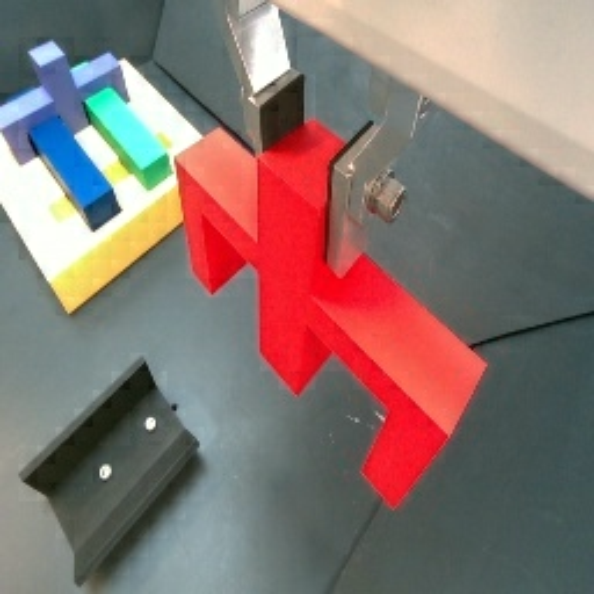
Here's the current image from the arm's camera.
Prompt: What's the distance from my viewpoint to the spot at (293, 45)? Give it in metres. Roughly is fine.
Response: 0.51 m

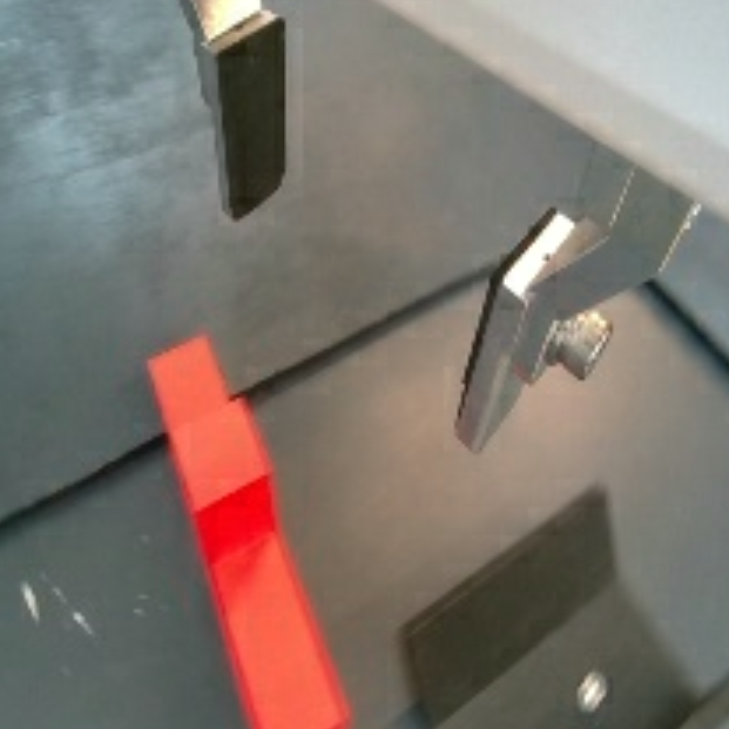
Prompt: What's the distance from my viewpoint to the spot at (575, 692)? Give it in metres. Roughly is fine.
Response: 0.26 m

